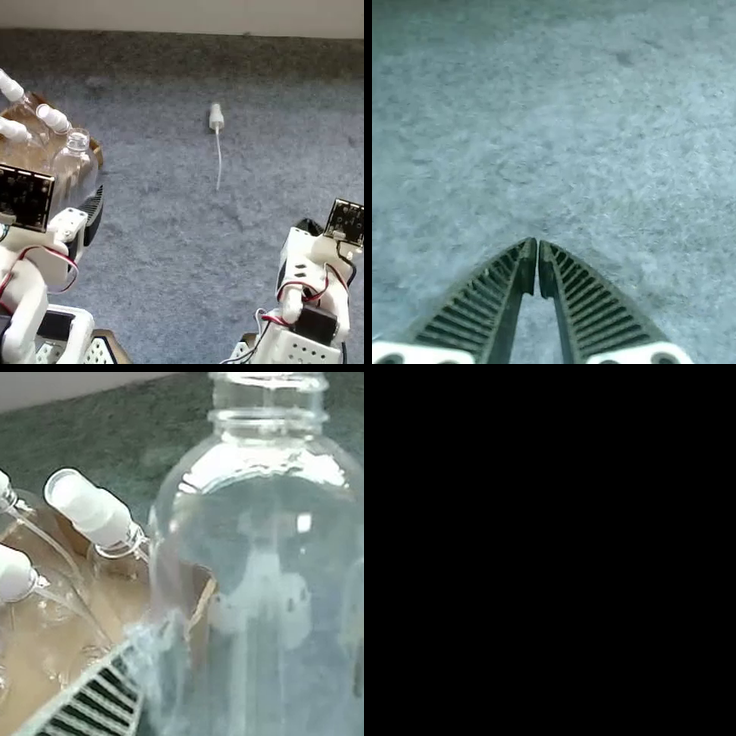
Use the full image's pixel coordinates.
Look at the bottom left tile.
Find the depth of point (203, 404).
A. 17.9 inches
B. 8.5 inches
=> A. 17.9 inches
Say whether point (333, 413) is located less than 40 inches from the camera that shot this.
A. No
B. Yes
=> B. Yes
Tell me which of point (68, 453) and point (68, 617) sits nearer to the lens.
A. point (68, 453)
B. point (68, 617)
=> B. point (68, 617)
